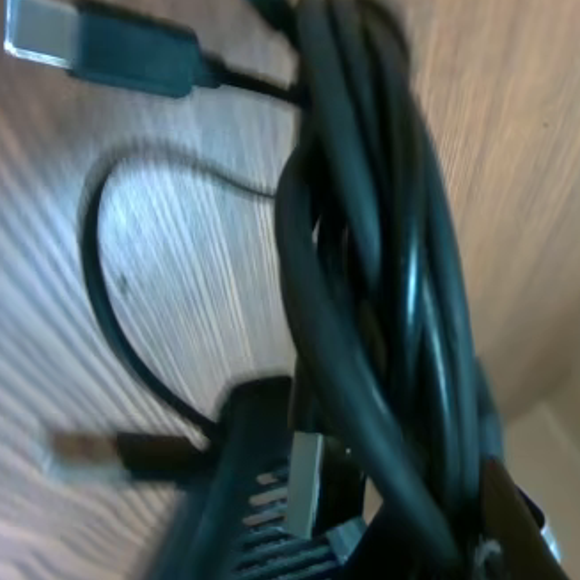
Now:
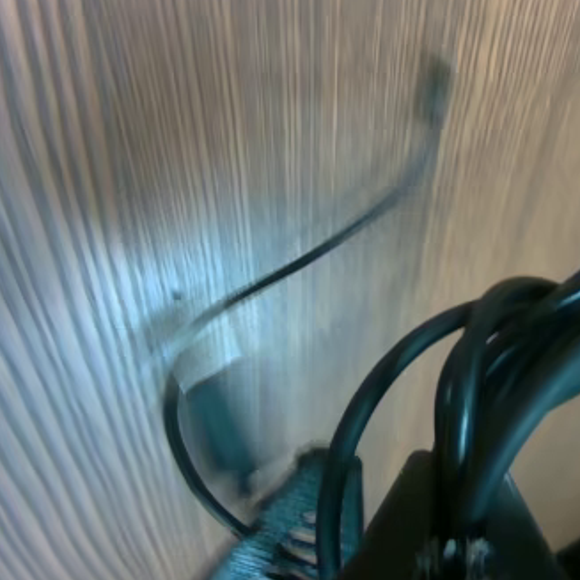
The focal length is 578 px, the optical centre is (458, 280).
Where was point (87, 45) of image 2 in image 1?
out of view
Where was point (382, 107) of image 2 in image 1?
out of view
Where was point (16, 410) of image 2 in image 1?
out of view
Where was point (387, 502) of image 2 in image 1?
on the gripper
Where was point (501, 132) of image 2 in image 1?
out of view
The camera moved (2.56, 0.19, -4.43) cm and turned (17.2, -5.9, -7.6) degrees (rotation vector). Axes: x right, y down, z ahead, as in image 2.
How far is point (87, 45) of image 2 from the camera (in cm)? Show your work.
Match in image 1: out of view, so can't triangulate
Depth ~ 16.6 cm
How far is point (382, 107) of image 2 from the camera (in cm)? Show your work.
Match in image 1: out of view, so can't triangulate
Depth ~ 22.0 cm
